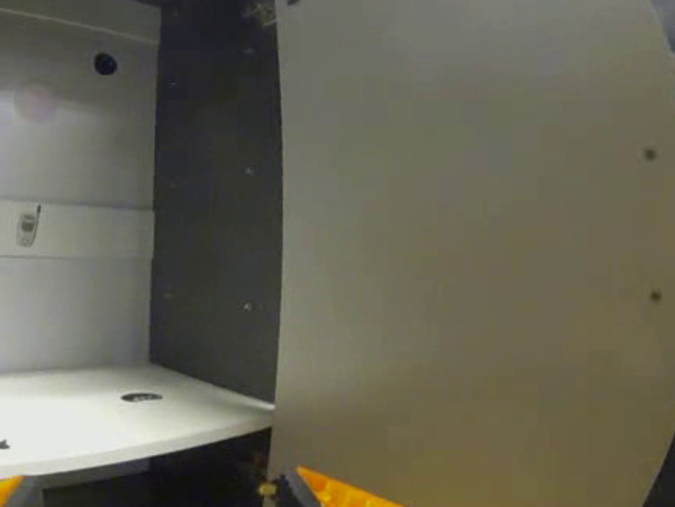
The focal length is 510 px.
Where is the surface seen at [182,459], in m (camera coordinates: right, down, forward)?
(-0.180, 0.304, 0.573)

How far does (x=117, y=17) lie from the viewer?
2.006 feet

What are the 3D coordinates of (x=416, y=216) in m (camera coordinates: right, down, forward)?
(0.065, -0.032, 0.399)

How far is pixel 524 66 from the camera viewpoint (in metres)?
0.34

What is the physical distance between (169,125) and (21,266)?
11.56 inches

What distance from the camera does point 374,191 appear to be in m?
0.42

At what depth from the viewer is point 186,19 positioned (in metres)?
0.61

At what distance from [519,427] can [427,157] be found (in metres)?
0.24

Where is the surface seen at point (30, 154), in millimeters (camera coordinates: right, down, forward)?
(-369, -143, 517)

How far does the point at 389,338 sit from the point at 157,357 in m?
0.38

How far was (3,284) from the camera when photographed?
0.49 meters

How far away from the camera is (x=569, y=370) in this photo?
0.32 metres

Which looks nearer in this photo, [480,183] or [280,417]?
[480,183]

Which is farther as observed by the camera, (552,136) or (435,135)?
(435,135)

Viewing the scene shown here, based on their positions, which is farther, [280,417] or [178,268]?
[178,268]

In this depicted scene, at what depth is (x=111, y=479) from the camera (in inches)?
22.75

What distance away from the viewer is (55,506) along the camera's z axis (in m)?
0.47

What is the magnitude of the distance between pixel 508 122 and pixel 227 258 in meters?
0.34

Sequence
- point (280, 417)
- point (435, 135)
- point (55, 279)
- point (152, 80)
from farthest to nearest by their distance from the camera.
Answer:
point (152, 80), point (55, 279), point (280, 417), point (435, 135)

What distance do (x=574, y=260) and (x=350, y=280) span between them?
193mm

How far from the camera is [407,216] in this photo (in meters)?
0.40

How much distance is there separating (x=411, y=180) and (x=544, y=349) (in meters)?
0.18

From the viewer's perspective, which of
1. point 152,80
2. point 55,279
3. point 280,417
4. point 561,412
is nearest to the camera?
point 561,412
